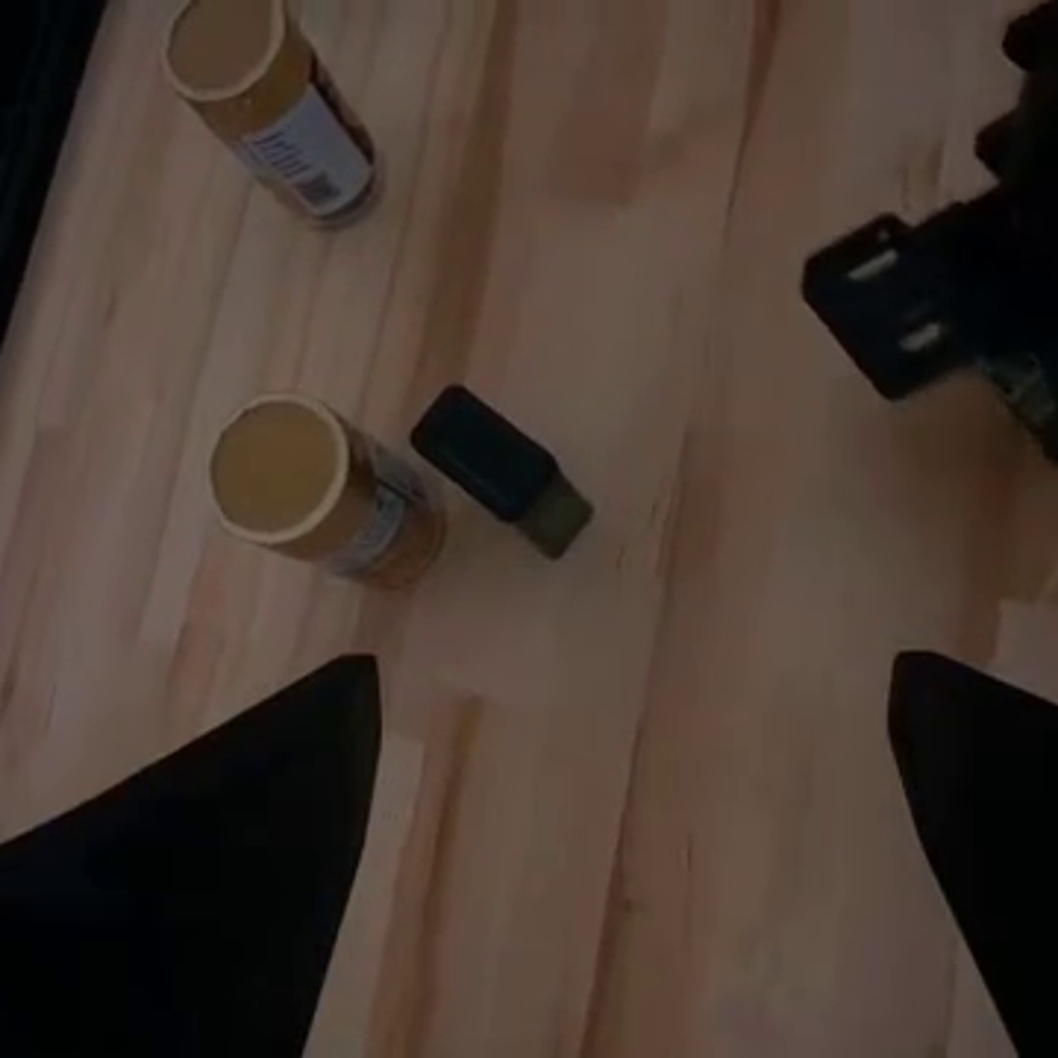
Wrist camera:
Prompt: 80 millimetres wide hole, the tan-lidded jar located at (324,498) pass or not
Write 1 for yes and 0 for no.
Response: 1

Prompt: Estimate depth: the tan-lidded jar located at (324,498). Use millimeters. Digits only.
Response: 345

